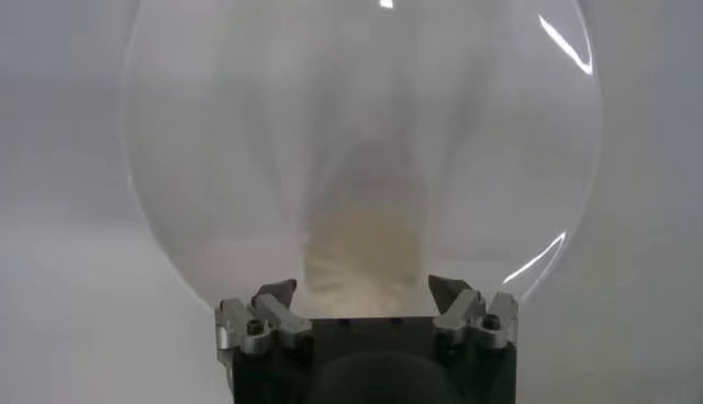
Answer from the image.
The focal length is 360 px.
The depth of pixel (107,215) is 236 mm.
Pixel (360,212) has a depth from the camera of 258 mm.
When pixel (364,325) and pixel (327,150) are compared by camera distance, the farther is pixel (327,150).
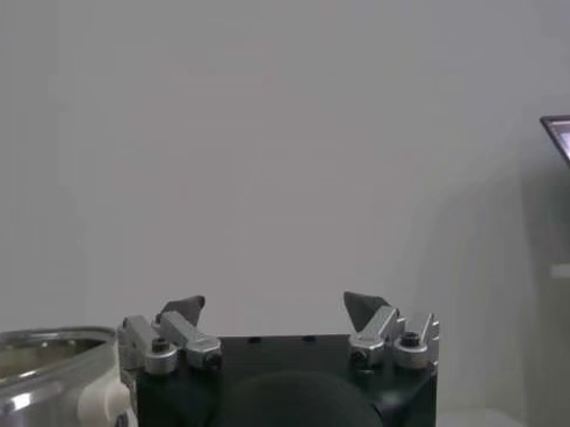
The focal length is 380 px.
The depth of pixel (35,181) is 627 mm.
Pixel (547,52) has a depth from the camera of 704 mm.
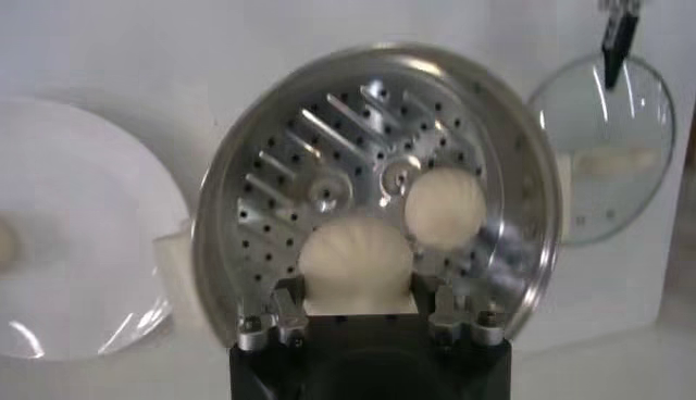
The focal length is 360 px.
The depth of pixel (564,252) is 594 mm.
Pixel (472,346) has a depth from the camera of 148 mm.
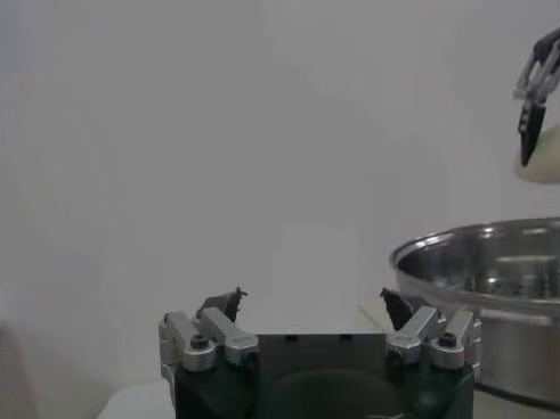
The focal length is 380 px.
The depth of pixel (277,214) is 659 mm.
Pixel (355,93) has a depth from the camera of 644 mm.
